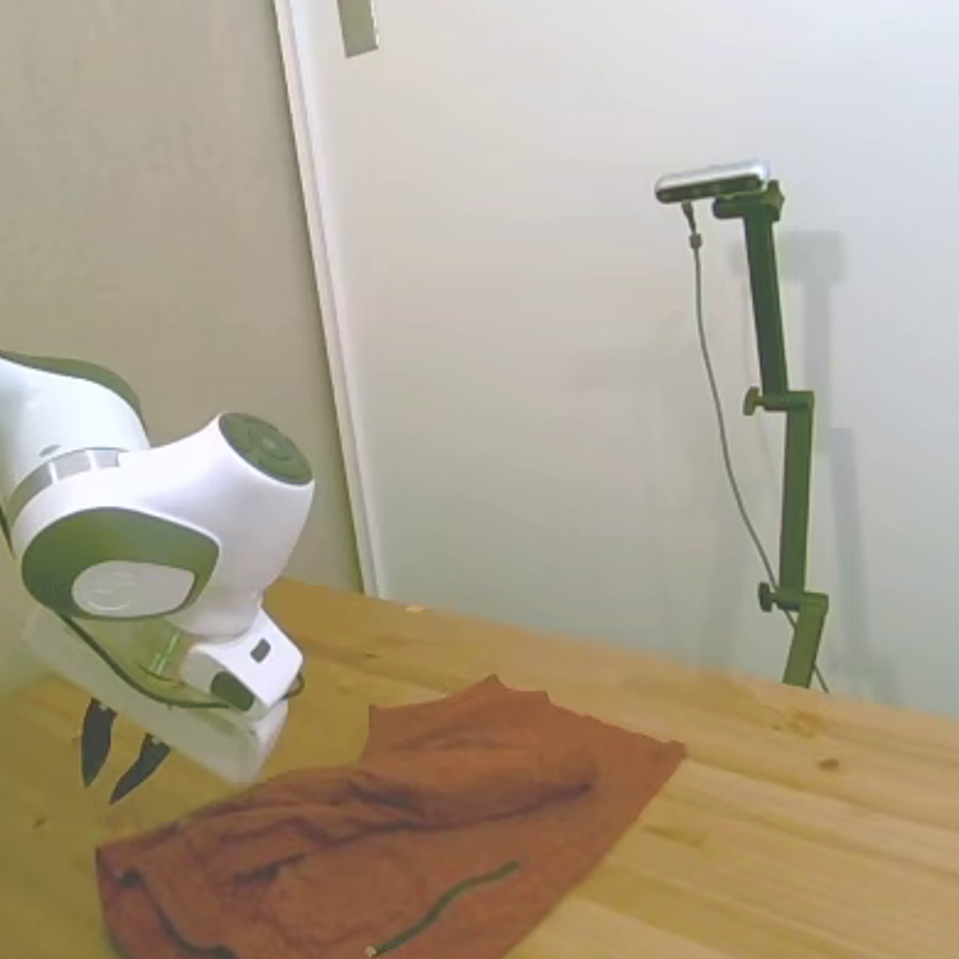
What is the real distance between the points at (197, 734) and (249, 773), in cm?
4.6
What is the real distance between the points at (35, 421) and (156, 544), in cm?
11.8
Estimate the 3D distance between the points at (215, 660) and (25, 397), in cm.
20.6
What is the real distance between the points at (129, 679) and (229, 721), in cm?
7.9
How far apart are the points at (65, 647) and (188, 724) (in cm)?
10.5
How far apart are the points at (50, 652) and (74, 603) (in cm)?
17.9
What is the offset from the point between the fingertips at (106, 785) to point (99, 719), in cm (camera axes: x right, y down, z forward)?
0.7, -6.3, -4.0
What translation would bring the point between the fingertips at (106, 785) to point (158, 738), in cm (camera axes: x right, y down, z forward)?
5.4, -5.1, -5.1
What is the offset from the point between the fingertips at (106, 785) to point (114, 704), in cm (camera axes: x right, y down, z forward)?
2.4, -7.8, -5.9
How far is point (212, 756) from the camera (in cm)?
69.0
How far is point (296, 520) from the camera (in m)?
0.60
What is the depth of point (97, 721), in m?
0.72
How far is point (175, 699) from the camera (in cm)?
68.4
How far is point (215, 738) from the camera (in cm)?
68.4
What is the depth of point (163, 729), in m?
0.69
